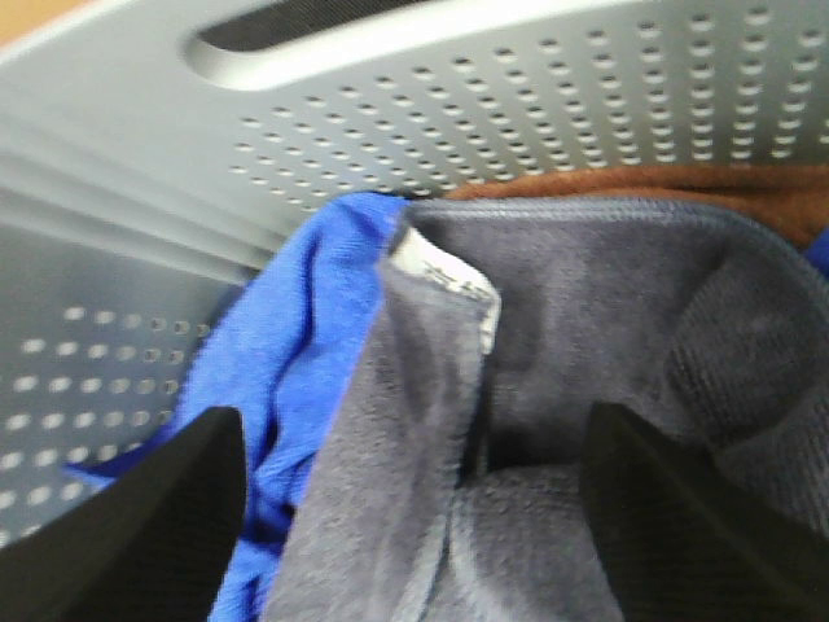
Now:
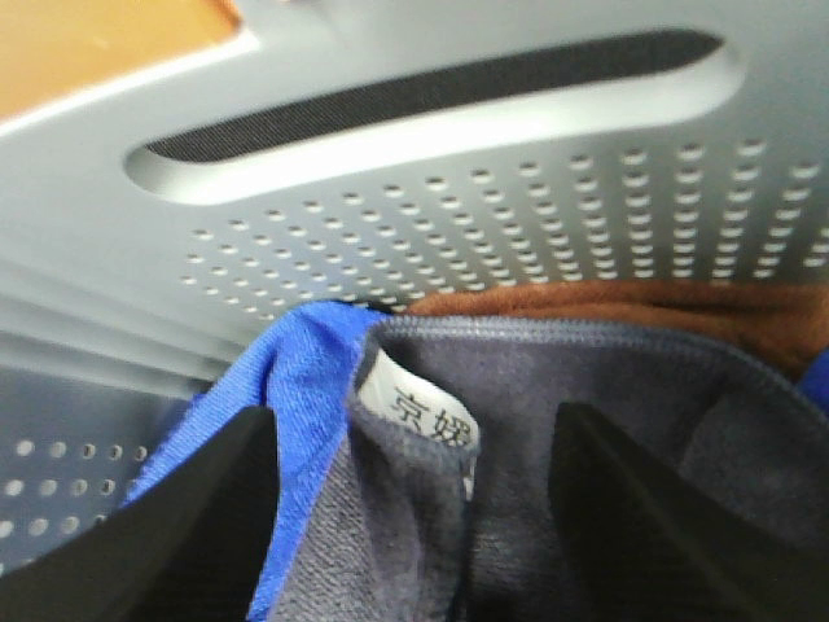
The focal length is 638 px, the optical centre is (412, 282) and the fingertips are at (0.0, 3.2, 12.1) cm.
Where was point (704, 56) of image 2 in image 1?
out of view
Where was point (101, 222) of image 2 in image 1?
[161, 108]
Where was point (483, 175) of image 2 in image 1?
[507, 54]
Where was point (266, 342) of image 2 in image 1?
[310, 229]
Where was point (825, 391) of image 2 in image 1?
[824, 257]
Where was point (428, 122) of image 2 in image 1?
[454, 3]
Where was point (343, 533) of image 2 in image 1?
[381, 386]
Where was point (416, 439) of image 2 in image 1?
[440, 291]
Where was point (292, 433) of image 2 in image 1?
[334, 308]
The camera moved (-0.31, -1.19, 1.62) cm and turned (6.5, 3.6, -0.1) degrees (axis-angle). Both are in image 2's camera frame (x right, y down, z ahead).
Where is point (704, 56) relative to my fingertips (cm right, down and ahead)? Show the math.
Same point in image 1: out of view, so can't triangulate
Depth by eye ≈ 10.8 cm
Right of the camera = (x − centre x) × depth ÷ focal length = (704 − 412) × 10.8 ÷ 638 = 4.9 cm
Down from the camera = (y − centre y) × depth ÷ focal length = (56 − 282) × 10.8 ÷ 638 = -3.8 cm
From the fingertips = (right, down, depth) − fingertips = (4.9, -3.8, 10.8) − (0.0, 3.2, 12.1) = (4.9, -7.0, -1.3) cm
Is that point where the fingertips would close? no
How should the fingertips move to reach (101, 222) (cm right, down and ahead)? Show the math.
Same point in image 1: (161, 108)
Lens distortion: small
With the camera's turn undone = (161, 108) rotated by (-6.5, -3.6, 0.1) degrees = (121, 180)
Shift in y = 180 − 222 = -42 px
Pixels from centre = 180 − 282 = -102 px
Depth = (focal length × move down − pixels from centre × move ahead) ÷ shift = (638 × (-1.19) − (-102) × 1.62) ÷ (-42) = (-759.22 − (-165.24)) ÷ (-42) = -593.98 ÷ (-42) = 14.1 cm
Right of the camera = (x − centre x) × depth ÷ focal length = (101 − 412) × 14.1 ÷ 638 = -6.9 cm
Down from the camera = (y − centre y) × depth ÷ focal length = (222 − 282) × 14.1 ÷ 638 = -1.3 cm
From the fingertips = (right, down, depth) − fingertips = (-6.9, -1.3, 14.1) − (0.0, 3.2, 12.1) = (-6.9, -4.5, 2.0) cm
Is that point where the fingertips would close? no
